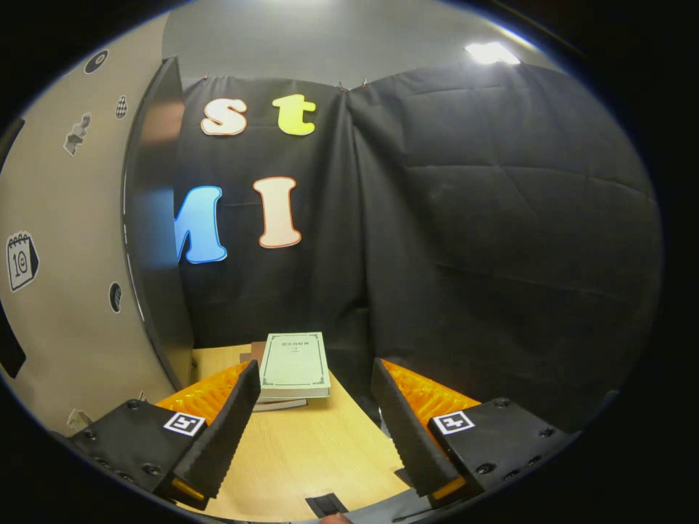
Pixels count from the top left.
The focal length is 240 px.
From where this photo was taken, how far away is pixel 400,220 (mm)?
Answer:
856 mm, roughly.
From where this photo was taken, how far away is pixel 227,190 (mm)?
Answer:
729 mm, roughly.
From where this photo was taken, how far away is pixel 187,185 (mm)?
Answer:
645 mm, roughly.
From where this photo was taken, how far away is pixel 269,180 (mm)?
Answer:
802 mm, roughly.
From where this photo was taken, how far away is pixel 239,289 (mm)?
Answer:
797 mm, roughly.
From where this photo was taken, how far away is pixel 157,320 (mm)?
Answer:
324 mm, roughly.
